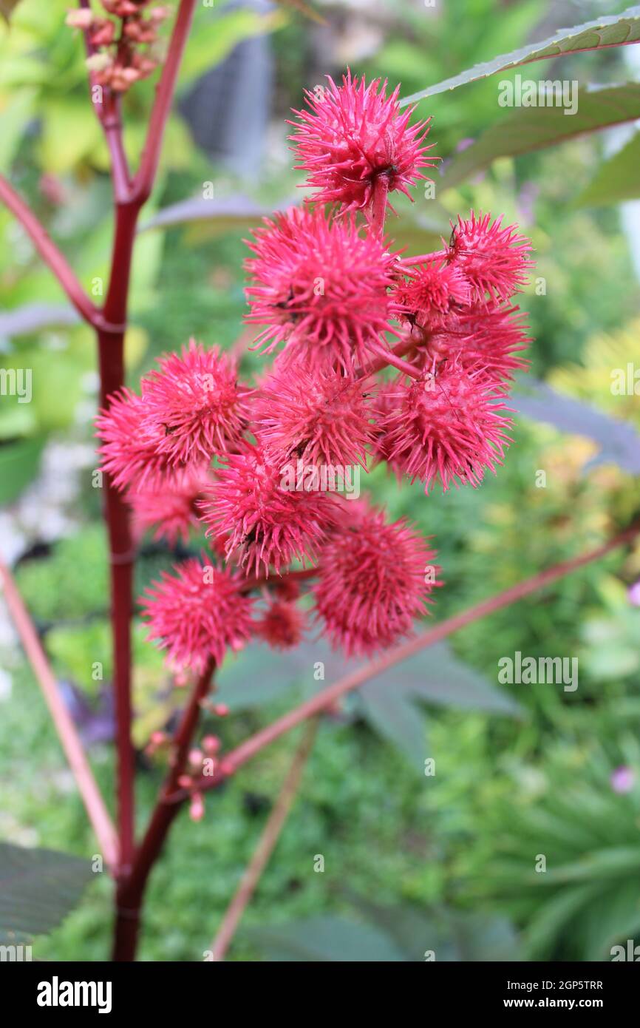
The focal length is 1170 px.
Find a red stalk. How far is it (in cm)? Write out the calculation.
Location: (156, 827)
Edges: (115, 959), (212, 659)
Size in the image = sqrt((212 - 115)**2 + (959 - 659)**2) = 315 px
Actual size ~ 7.0 cm
Depth = focal length * actual size / size in the image = 1170 * 7.0 / 315 = 26.0 cm
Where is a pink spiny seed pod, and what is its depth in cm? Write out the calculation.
Location: (320, 288)
Edges: (281, 214), (358, 362)
Size in the image = sqrt((358 - 281)**2 + (362 - 214)**2) = 167 px
Actual size ~ 2.6 cm
Depth = focal length * actual size / size in the image = 1170 * 2.6 / 167 = 18.2 cm
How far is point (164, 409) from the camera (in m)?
0.199
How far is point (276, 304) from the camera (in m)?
0.183
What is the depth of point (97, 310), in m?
0.246
